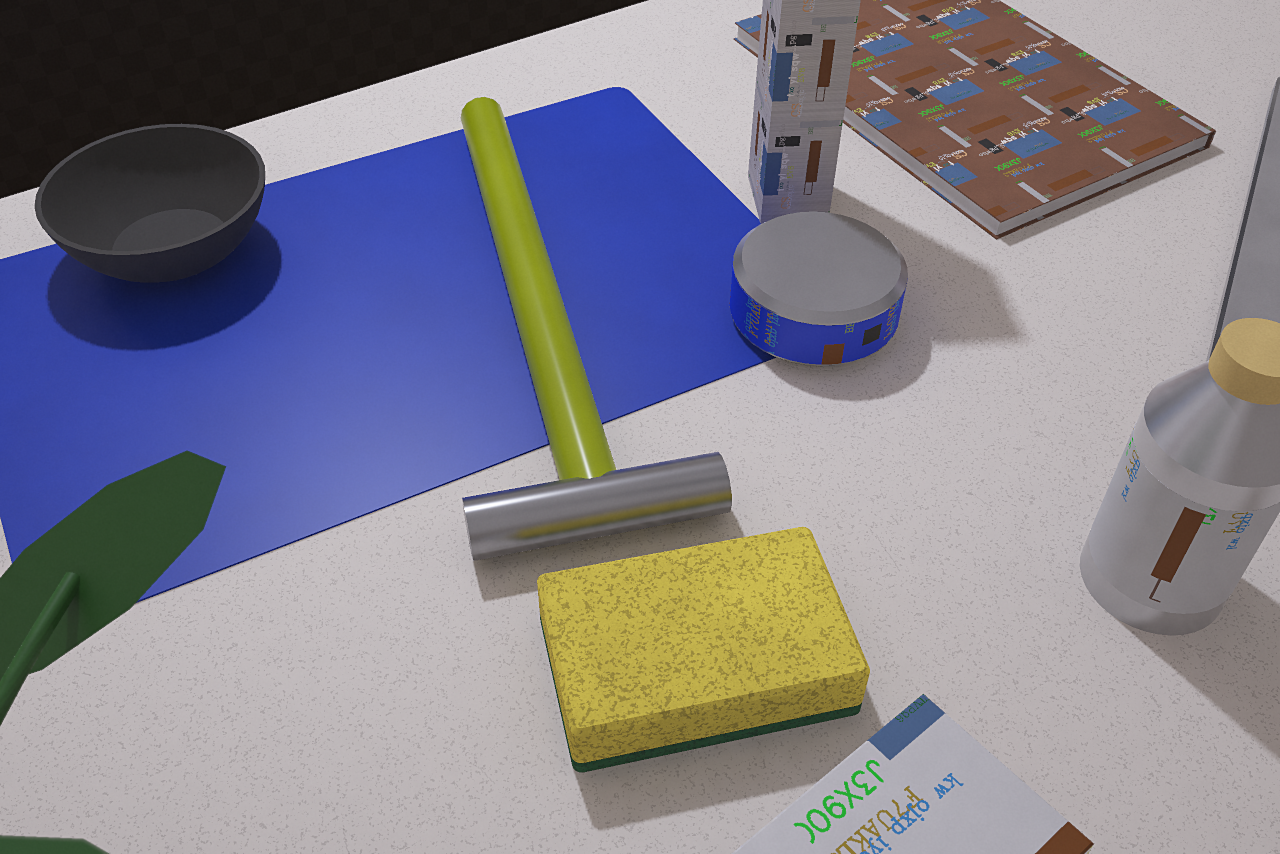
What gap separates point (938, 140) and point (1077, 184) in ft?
0.268

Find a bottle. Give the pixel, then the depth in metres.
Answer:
[1192,489], 0.446 metres

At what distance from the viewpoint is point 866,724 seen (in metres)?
0.472

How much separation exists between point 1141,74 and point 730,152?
0.282 m

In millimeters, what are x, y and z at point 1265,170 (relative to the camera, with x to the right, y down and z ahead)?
(352, -144, 705)

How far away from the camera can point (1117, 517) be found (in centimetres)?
48.5

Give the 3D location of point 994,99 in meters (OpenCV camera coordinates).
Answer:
(0.213, -0.197, 0.753)

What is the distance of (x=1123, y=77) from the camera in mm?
772

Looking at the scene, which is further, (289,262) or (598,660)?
(289,262)

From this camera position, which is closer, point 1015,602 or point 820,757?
point 820,757

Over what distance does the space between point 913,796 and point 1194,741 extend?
0.487 ft

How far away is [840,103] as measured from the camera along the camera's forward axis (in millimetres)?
633

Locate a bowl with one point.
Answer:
[153, 201]

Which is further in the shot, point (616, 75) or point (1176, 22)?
point (1176, 22)

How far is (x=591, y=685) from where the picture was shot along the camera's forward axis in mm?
450

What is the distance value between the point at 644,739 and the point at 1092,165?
0.444m

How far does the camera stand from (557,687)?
467mm

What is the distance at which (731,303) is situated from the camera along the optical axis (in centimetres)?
62.2

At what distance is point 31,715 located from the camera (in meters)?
0.472
